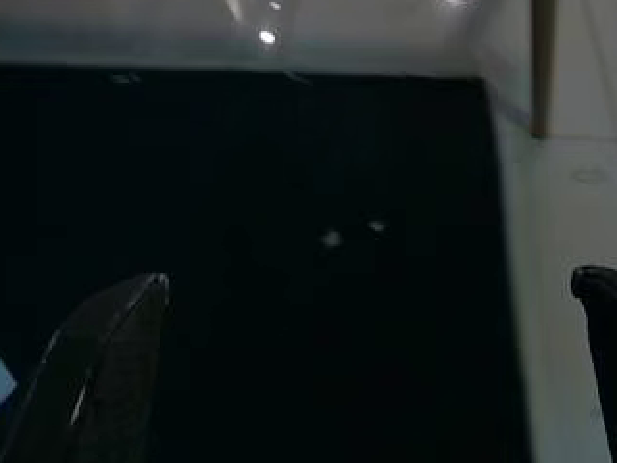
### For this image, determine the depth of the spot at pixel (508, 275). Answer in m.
Approximately 0.996 m.

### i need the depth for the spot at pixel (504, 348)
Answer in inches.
Approximately 36.6 in.

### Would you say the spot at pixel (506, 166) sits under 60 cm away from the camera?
No.

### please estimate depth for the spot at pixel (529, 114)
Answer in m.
Approximately 1.194 m.

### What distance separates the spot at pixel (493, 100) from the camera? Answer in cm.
Approximately 121.8 cm.

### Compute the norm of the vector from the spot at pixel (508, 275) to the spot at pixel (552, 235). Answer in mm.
Approximately 95 mm.

